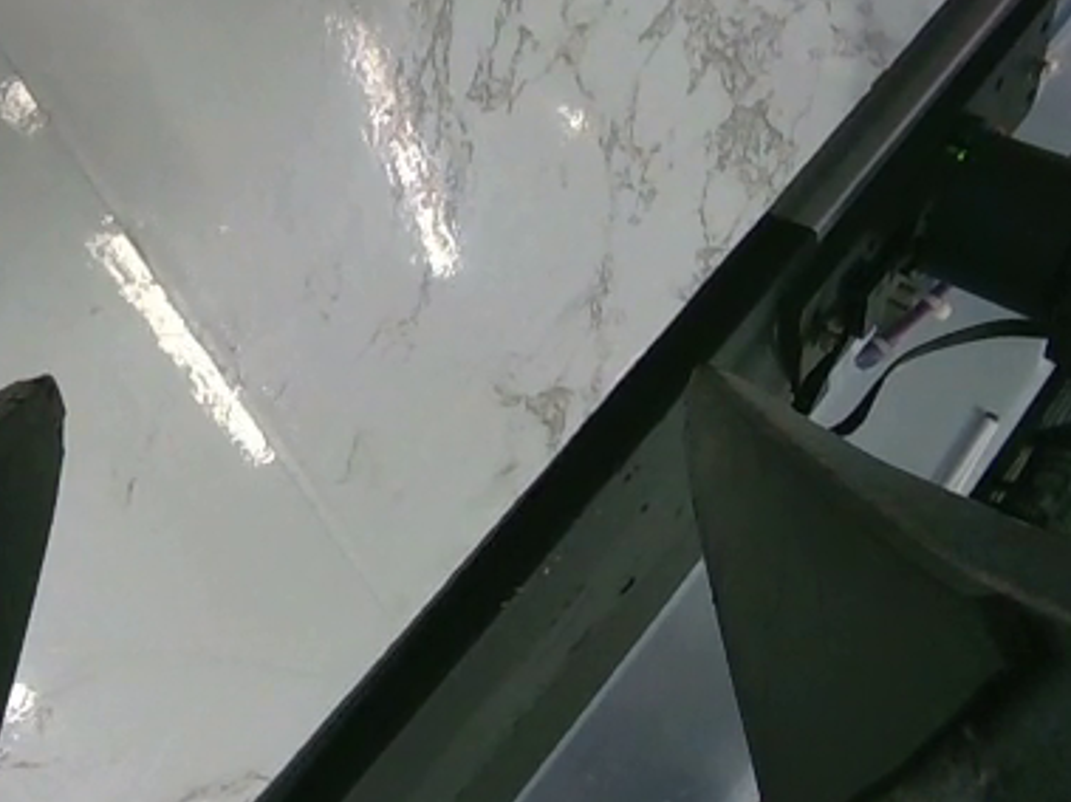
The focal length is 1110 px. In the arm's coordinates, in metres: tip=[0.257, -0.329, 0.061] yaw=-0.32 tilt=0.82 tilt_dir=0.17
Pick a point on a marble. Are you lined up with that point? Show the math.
Marble: at (261, 7)
Going straight down, the gripper lands at: (150, 256)
Error right in the image ≈ 0.024 m
Error up in the image ≈ 0.038 m
Image right, in the arm's axes = (cos(yaw), sin(yaw)) = (cos(-0.32), sin(-0.32)) = (0.949, -0.315)
Image up, in the arm's axes = (-sin(yaw), cos(yaw)) = (0.315, 0.949)
Move = error right × image right + error up × image up = 0.024 × (0.949, -0.315) + 0.038 × (0.315, 0.949) = (0.035, 0.029) m
Goal = tip + move = (0.257, -0.329) + (0.035, 0.029) = (0.292, -0.300) m
Distance to move = √(0.035² + 0.029²) = 0.045 m
Lined up (within 0.02 m)? 0.045 ≥ 0.02, so no
